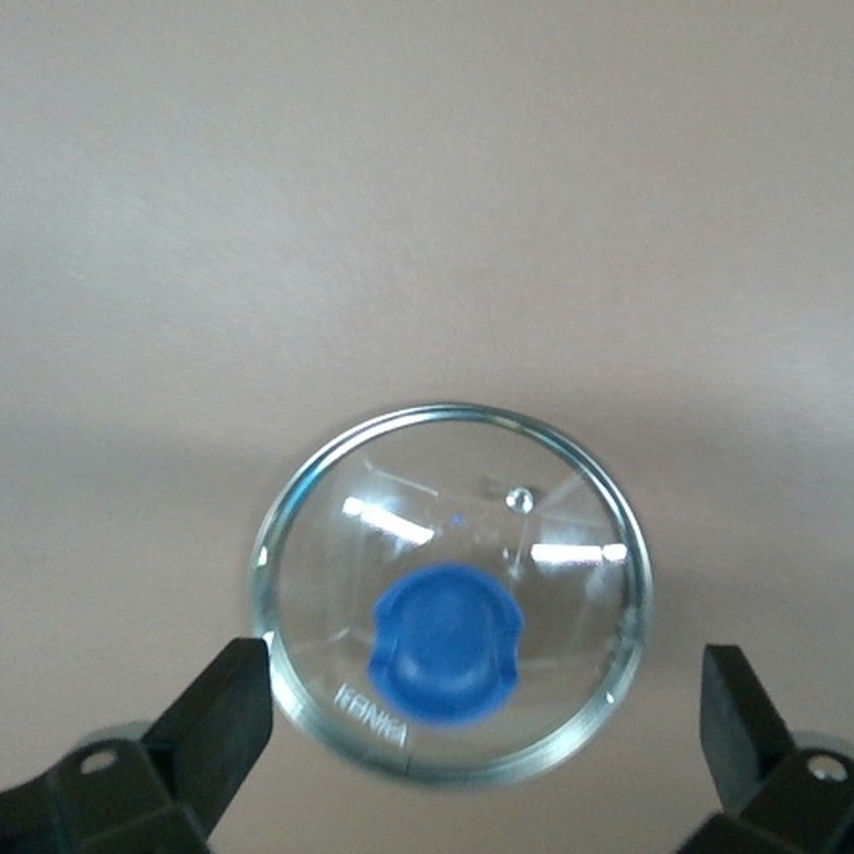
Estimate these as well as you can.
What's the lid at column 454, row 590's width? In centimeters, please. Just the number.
17.6
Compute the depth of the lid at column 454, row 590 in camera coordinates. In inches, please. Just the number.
10.7
